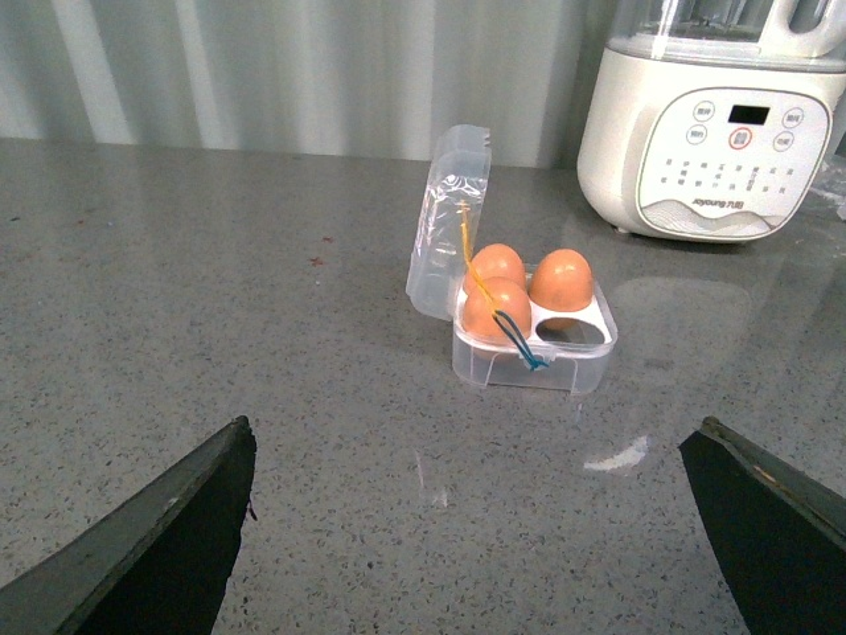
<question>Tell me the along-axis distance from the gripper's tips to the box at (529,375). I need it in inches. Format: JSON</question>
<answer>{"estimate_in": 7.1}</answer>
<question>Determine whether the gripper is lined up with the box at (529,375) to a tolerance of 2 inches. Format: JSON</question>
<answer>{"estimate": false}</answer>
